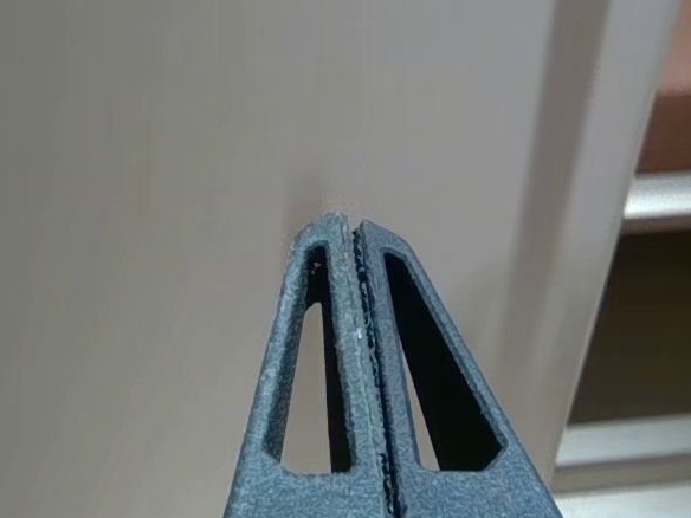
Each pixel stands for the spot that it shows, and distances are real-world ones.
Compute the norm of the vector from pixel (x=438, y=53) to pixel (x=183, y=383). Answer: Somewhere around 12.0 inches.
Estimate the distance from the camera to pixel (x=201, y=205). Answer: Somewhere near 19.3 inches.
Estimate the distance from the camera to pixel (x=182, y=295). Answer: The camera is 20.9 inches from pixel (x=182, y=295).
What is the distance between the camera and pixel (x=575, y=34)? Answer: Maybe 18.4 inches.
